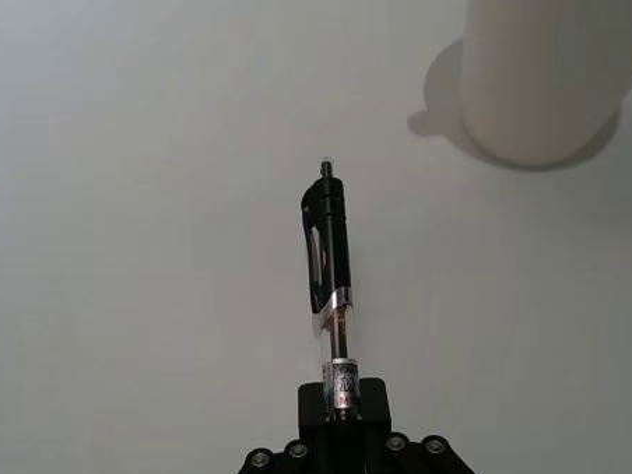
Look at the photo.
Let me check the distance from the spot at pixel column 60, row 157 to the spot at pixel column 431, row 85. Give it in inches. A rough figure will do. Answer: 7 inches
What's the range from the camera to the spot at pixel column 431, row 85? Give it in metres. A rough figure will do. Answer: 0.27 metres
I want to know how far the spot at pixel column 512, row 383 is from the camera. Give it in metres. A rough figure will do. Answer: 0.21 metres
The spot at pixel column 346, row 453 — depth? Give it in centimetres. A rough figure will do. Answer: 16 centimetres
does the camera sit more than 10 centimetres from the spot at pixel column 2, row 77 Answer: yes
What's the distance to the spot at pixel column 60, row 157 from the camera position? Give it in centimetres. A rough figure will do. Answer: 26 centimetres
